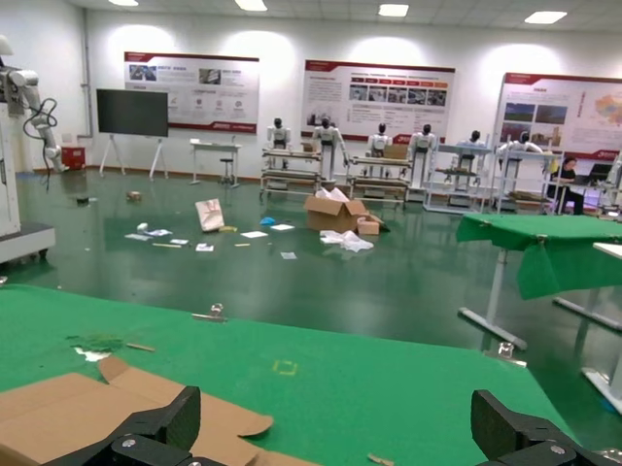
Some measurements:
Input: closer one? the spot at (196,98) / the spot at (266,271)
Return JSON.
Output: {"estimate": "spot at (266,271)"}
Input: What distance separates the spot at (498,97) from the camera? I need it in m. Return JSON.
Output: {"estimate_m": 6.55}
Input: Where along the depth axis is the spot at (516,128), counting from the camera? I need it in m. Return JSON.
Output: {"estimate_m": 6.57}
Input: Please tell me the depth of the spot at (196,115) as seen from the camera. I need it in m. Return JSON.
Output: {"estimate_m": 7.43}
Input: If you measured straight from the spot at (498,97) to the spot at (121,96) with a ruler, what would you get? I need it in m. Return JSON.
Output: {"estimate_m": 7.05}
